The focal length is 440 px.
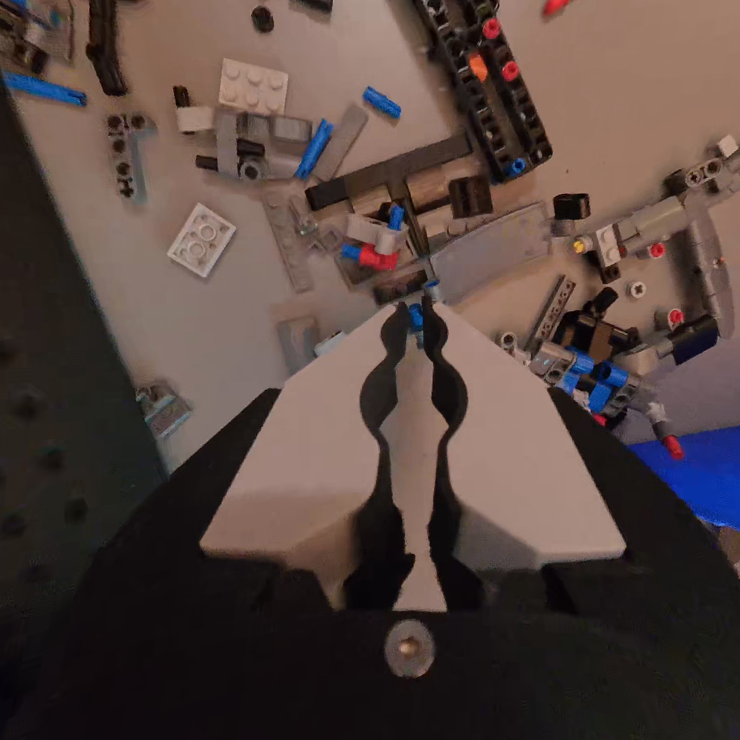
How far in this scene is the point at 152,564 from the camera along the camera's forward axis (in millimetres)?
66

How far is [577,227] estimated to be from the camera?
183mm

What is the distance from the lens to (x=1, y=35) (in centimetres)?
15.6

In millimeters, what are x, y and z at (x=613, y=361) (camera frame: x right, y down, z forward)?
(110, -4, 185)

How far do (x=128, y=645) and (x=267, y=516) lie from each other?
0.021 m

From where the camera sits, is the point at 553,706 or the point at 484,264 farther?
the point at 484,264

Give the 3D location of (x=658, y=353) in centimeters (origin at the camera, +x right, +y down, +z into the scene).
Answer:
(12.7, -0.8, 17.9)

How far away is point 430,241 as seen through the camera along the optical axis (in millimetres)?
182

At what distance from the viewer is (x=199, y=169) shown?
0.578 ft

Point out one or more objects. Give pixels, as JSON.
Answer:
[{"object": "small blue pin", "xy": [416, 317]}]

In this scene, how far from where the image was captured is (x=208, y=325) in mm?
190

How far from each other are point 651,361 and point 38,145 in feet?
0.857

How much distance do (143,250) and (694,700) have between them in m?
0.203

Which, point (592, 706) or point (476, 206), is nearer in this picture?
point (592, 706)

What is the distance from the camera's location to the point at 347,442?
0.272 ft

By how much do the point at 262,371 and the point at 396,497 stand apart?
8.5cm

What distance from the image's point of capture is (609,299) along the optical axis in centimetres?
18.0

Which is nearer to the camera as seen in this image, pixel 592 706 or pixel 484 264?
pixel 592 706
